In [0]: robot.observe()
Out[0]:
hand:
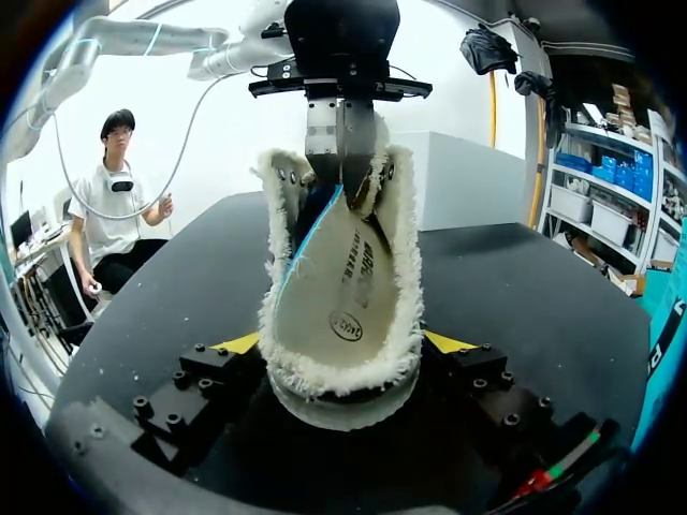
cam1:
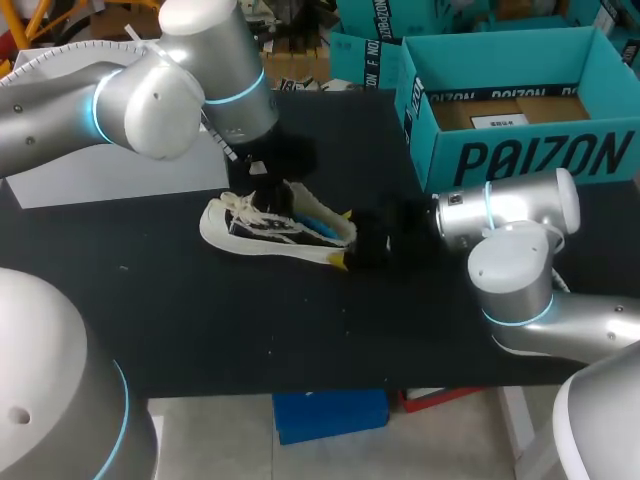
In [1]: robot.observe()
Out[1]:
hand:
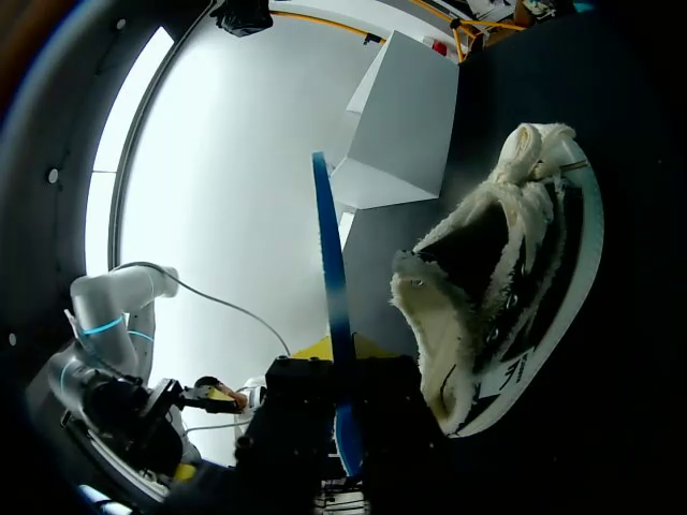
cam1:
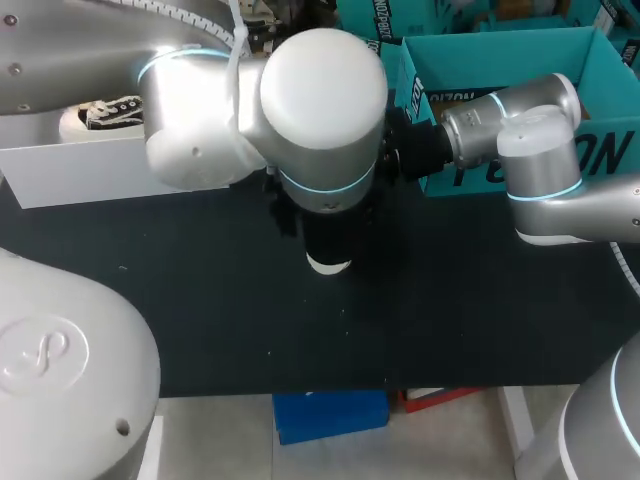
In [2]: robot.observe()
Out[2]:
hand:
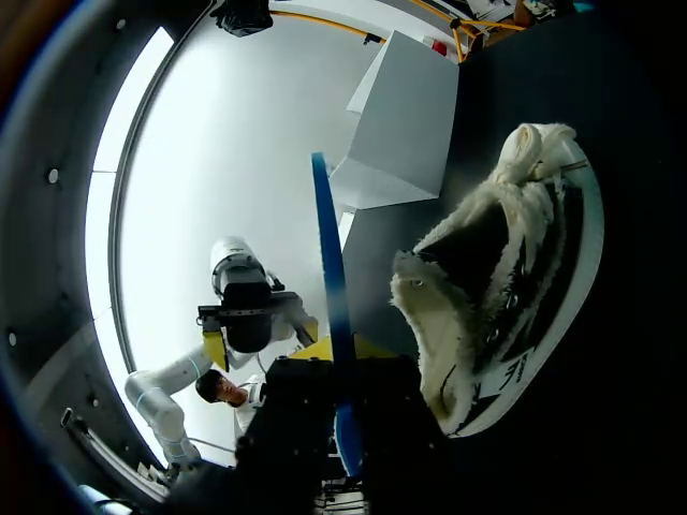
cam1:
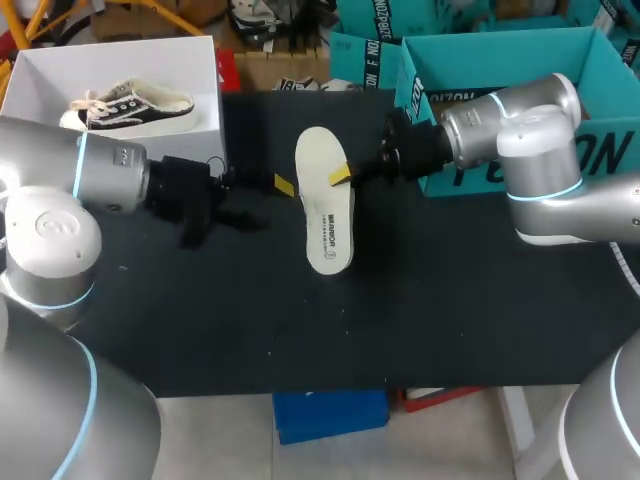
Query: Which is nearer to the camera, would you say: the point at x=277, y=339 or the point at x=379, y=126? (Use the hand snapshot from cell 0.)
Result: The point at x=277, y=339 is nearer the lens.
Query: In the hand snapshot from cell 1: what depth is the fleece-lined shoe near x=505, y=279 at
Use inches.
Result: About 3.1 inches.
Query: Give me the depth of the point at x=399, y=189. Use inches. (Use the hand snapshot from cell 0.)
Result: It's roughly 4.5 inches from the lens.
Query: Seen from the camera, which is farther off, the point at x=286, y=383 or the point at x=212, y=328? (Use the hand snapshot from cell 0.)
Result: My answer is the point at x=212, y=328.
